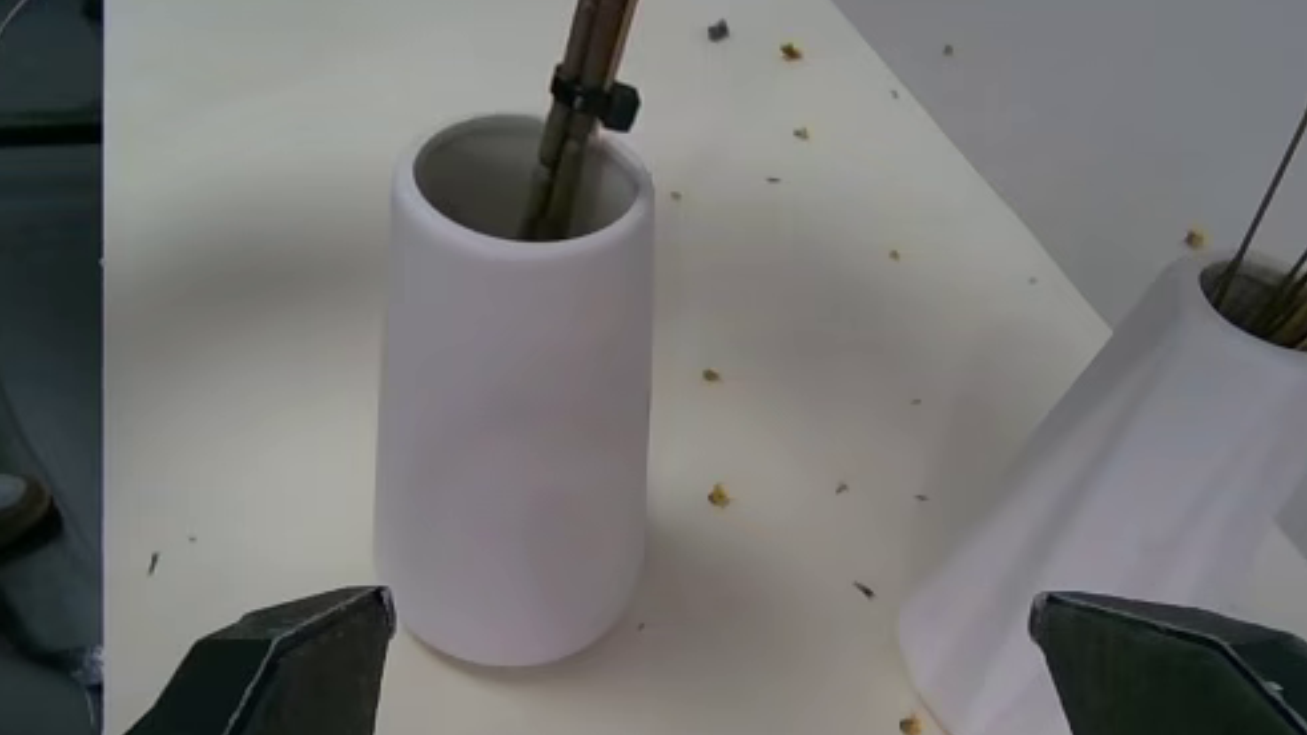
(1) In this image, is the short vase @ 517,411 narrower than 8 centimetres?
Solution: yes
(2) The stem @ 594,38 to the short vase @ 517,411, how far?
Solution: 7.9 centimetres
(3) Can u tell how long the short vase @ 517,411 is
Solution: 14.8 centimetres
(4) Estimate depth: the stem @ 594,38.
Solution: 20.3 centimetres
